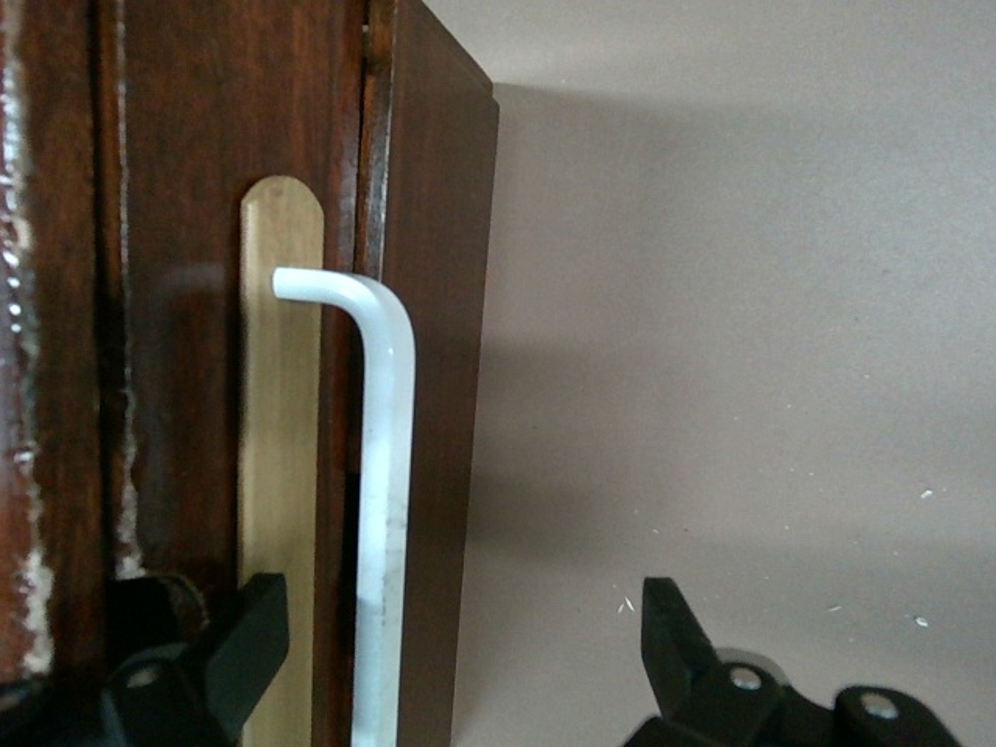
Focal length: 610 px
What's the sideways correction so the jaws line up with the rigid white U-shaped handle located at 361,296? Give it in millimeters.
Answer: 21 mm to the left.
